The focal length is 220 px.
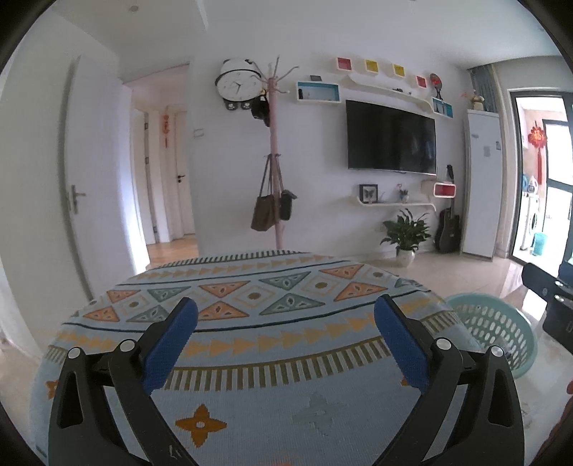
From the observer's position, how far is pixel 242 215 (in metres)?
1.787

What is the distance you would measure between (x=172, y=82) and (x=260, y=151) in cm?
159.8

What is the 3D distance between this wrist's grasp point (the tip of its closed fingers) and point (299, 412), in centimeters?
10.5

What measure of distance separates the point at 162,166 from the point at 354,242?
2784 mm

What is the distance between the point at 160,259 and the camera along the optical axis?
2.370m

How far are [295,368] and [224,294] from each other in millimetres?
169

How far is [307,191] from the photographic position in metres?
1.793

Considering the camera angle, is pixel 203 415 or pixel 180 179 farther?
pixel 180 179

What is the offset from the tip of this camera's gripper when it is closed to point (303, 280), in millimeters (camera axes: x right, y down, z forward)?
(28, 32, 208)

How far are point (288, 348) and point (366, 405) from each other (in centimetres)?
10.3

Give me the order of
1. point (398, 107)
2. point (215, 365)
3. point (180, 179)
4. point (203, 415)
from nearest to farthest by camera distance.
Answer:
point (203, 415)
point (215, 365)
point (398, 107)
point (180, 179)

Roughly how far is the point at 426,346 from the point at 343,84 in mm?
2064

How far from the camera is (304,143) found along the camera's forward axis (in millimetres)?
1673

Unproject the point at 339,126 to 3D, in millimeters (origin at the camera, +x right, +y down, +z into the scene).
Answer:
(449, -936, 1653)

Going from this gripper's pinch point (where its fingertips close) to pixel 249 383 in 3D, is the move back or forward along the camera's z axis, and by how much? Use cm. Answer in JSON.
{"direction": "forward", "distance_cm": 3.7}

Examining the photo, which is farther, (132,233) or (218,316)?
(132,233)

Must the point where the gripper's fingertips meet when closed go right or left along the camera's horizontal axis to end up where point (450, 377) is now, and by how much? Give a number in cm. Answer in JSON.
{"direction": "right", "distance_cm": 5.1}

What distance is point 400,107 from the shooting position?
164.3 centimetres

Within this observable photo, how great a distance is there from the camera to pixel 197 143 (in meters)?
1.580

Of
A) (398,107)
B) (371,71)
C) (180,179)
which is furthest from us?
(180,179)

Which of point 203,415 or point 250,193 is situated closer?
point 203,415

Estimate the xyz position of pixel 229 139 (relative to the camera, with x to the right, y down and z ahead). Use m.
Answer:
(-0.457, -0.781, 1.598)

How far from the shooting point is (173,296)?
0.306 meters

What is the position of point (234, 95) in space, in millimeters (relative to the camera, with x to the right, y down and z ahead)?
(-413, -1133, 1469)

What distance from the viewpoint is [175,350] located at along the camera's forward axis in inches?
2.90

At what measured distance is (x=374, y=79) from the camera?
1.540 meters

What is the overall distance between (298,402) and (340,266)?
0.257 m
